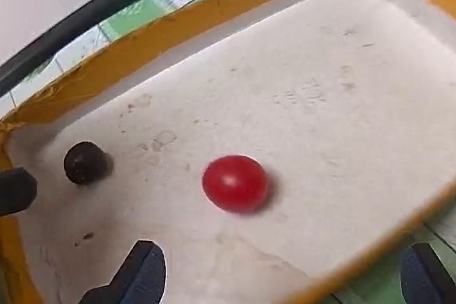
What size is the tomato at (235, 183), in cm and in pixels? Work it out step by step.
Actual size: about 3.5 cm
Endpoints: (203, 175), (269, 192)
Size in pixels = sqrt((269 - 203)^2 + (192 - 175)^2) = 68 px
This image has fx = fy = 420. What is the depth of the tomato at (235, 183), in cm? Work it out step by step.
Distance from the camera = focal length * actual size / size in pixels = 420 * 3.5 / 68 = 21.6 cm
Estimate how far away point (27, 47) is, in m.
0.311
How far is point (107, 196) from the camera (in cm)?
22.8
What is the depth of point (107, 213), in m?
0.222
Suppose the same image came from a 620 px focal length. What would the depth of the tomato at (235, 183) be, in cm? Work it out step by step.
Distance from the camera = focal length * actual size / size in pixels = 620 * 3.5 / 68 = 31.9 cm
